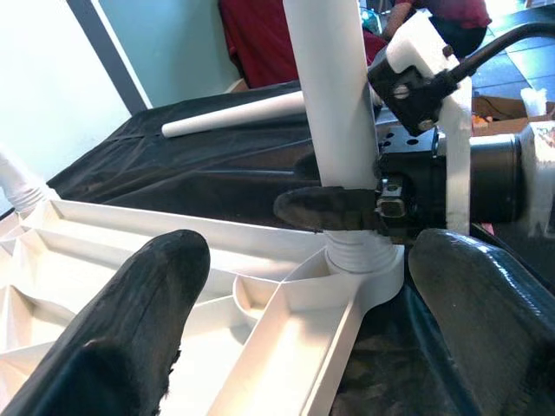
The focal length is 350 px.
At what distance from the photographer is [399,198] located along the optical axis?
0.517 ft

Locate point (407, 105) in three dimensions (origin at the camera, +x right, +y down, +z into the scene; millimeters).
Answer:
(54, -43, 149)

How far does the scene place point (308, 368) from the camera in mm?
183

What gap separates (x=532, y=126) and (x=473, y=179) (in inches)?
1.32

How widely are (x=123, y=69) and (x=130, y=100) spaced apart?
0.250 ft

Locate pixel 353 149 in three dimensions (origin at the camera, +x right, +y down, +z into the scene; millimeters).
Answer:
(34, -27, 166)

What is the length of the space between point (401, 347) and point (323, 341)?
43mm

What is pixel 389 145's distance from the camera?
173mm

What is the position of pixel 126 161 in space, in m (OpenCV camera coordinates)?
(-0.214, -0.062, 0.482)

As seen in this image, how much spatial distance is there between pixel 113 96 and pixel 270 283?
2.649 feet

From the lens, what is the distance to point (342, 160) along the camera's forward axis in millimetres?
170

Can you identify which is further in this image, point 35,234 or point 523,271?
point 35,234

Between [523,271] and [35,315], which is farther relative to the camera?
[35,315]

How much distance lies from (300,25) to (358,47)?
26 millimetres

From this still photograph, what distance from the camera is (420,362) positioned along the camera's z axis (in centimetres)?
18.3

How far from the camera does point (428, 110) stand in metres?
0.15

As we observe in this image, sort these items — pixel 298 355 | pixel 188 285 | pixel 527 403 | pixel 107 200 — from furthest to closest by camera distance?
pixel 107 200, pixel 298 355, pixel 188 285, pixel 527 403

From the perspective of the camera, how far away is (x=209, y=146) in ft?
1.45

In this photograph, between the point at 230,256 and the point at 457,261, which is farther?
the point at 230,256

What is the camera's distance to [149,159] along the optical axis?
1.517ft

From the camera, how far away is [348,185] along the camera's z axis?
0.578 feet

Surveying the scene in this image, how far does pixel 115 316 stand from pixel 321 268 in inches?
6.53

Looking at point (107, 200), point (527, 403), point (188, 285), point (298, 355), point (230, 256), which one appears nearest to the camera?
point (527, 403)
